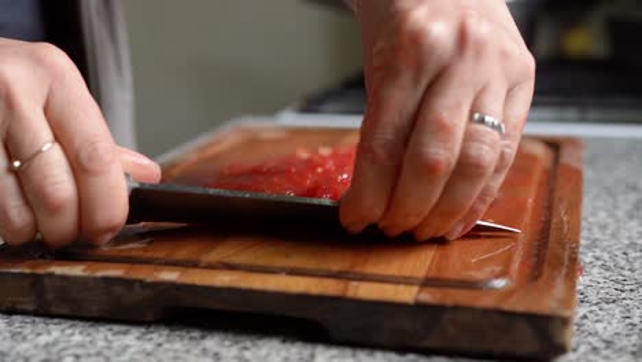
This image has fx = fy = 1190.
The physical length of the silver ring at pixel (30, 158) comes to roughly 21 millimetres.
